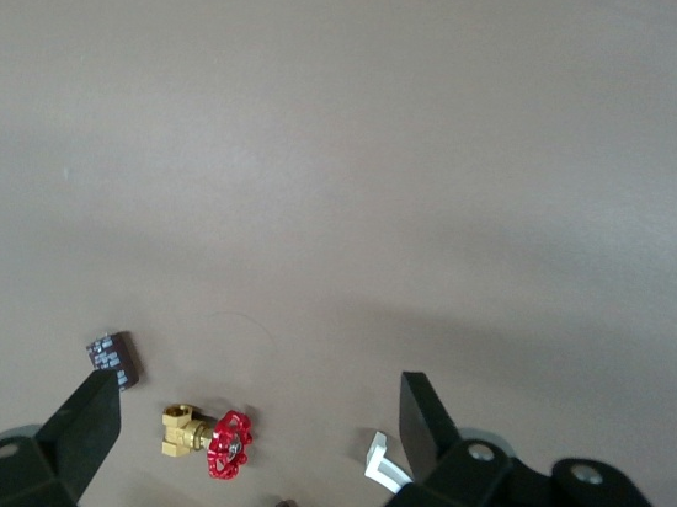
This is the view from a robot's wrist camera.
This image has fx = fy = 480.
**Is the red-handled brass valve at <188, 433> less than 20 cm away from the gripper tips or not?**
Nope

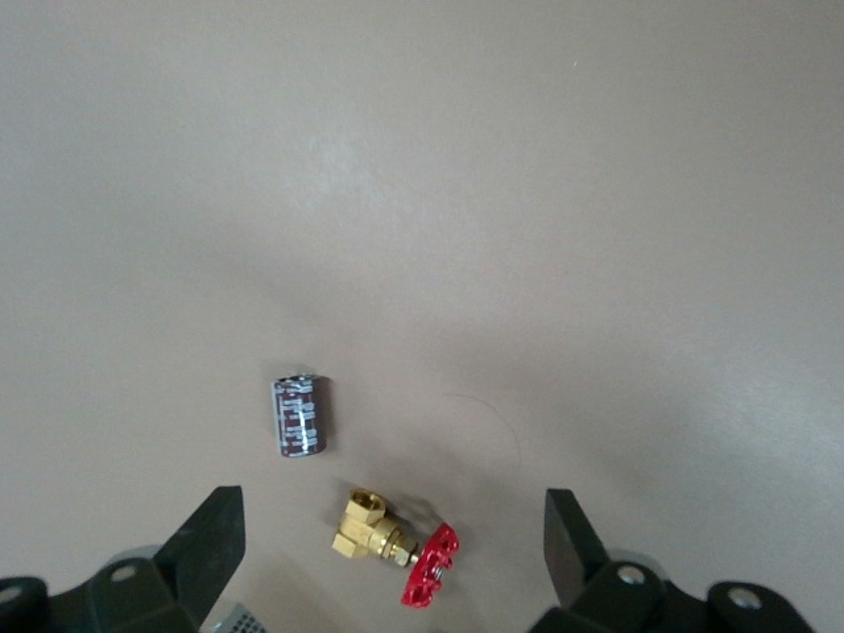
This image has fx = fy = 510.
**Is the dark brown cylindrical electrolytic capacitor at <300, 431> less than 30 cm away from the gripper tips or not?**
Yep

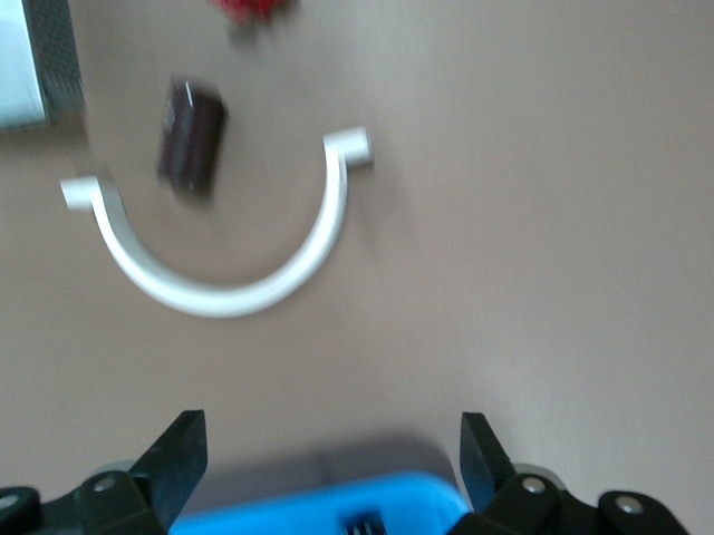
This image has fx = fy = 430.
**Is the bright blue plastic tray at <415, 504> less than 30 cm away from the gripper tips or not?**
Yep

